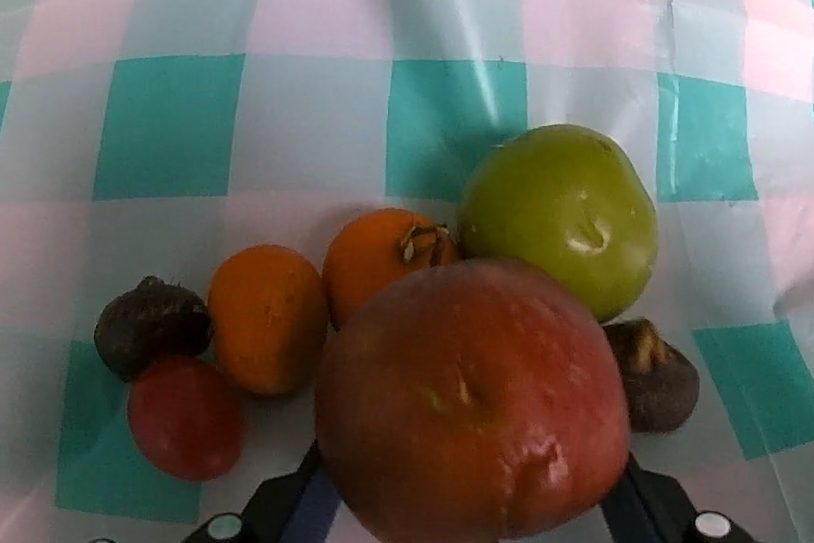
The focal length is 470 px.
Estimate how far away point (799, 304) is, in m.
0.174
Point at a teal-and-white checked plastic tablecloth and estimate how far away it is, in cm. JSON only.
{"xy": [168, 120], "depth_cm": 13.5}
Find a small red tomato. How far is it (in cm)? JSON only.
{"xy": [187, 419], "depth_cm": 10.1}
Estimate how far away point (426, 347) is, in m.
0.076
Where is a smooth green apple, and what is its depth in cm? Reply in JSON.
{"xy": [560, 219], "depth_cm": 11.5}
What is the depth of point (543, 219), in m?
0.115
